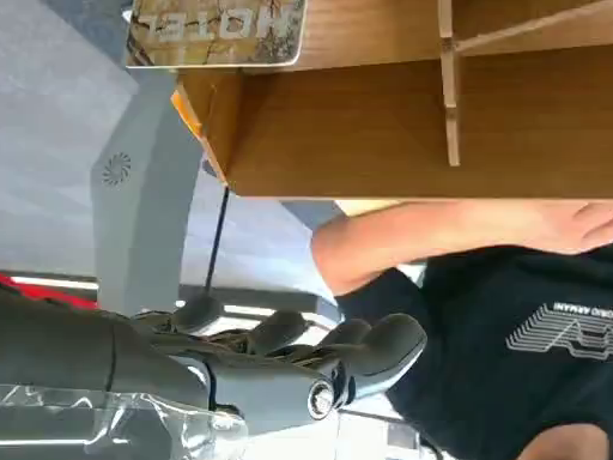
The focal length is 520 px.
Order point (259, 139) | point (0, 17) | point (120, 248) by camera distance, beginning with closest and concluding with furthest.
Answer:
point (259, 139)
point (120, 248)
point (0, 17)

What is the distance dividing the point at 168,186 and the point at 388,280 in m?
0.808

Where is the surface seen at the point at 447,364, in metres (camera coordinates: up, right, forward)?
(-0.185, 0.191, 0.735)

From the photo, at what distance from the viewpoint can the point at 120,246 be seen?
1215 mm

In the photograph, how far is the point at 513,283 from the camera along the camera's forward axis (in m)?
0.765

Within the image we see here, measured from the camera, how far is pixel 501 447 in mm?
740

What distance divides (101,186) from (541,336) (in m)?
1.053

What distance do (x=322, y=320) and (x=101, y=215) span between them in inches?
184.18

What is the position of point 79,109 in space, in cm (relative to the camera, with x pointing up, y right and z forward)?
(51.9, -98.0, 214.4)

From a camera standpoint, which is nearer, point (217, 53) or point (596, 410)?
point (217, 53)

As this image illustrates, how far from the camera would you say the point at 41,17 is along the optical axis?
1.556 metres

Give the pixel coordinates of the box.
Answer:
(534, 127)

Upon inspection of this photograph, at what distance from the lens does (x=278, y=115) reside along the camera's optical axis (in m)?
0.242

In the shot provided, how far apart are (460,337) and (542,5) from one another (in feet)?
2.102

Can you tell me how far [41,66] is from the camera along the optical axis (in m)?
1.837

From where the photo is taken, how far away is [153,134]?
1271mm

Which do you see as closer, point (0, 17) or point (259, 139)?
point (259, 139)

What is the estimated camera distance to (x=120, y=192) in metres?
1.267
